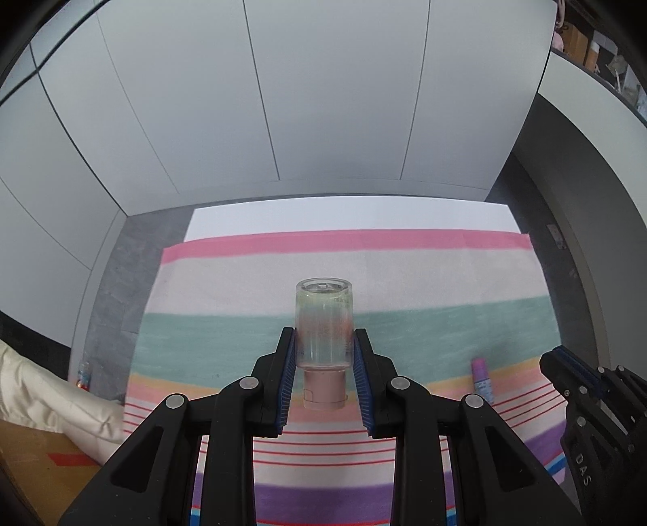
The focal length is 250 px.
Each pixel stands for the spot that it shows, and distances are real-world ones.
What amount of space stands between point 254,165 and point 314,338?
34.62 inches

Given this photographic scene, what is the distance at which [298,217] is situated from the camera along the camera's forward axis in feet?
1.106

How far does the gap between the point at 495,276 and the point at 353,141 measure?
65.8cm

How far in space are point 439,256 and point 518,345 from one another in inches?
6.47

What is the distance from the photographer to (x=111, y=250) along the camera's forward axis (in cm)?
92.1

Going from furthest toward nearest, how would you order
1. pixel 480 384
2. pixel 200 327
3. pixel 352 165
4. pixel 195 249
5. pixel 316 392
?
1. pixel 352 165
2. pixel 195 249
3. pixel 200 327
4. pixel 480 384
5. pixel 316 392

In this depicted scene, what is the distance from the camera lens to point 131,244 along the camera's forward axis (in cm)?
92.9

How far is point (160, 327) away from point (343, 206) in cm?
30.0

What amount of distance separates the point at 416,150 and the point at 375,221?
0.621 metres

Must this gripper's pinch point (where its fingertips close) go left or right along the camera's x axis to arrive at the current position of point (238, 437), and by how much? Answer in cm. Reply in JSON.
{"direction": "left", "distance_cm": 2.2}

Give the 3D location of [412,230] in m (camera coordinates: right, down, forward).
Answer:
(0.123, -0.058, 0.320)

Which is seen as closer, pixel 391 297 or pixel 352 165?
pixel 391 297

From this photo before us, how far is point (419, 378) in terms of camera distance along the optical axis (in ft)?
0.762

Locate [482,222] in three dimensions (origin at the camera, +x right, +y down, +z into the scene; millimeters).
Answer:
(251, -80, 325)

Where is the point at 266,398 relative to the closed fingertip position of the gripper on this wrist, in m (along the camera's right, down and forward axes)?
(-0.018, 0.006, -0.057)

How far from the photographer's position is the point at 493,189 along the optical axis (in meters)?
0.984

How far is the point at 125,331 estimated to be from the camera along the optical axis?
733mm

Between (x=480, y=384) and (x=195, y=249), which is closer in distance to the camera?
(x=480, y=384)

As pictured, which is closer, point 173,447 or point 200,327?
point 173,447

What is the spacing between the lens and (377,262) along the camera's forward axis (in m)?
0.299

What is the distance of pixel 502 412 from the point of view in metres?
0.199

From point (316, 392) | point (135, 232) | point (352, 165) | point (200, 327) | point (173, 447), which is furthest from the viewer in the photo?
point (135, 232)

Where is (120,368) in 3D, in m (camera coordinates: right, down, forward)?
(-0.772, 0.363, 0.664)

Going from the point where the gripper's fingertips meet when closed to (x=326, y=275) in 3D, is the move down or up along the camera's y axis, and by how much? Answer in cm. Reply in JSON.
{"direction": "up", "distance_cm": 3.2}

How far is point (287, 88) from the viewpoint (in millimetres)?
572

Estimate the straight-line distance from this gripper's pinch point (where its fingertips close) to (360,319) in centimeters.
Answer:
14.4

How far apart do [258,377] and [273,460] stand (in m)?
0.194
